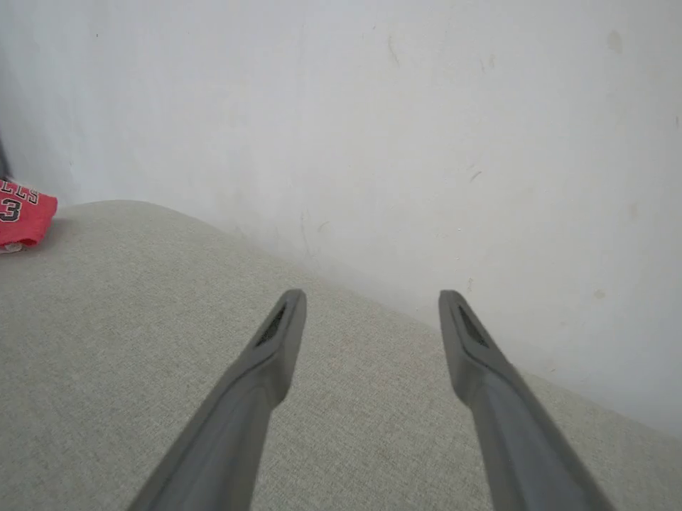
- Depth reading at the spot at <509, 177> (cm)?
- 33.0 cm.
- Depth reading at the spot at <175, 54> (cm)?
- 56.4 cm.
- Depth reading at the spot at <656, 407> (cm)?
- 31.9 cm.
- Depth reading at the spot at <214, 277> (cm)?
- 36.2 cm.
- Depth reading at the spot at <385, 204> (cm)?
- 43.3 cm.
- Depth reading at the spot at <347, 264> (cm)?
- 51.4 cm.
